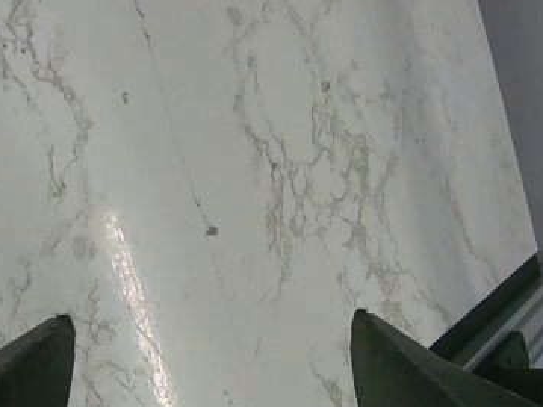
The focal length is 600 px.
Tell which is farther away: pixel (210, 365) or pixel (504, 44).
Pixel (504, 44).

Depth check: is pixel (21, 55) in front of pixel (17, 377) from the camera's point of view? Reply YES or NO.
NO.

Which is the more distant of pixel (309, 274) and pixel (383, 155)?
Pixel (383, 155).

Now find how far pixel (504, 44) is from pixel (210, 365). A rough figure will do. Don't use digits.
Twenty-four inches.

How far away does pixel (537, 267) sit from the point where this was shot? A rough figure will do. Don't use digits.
Thirty inches.

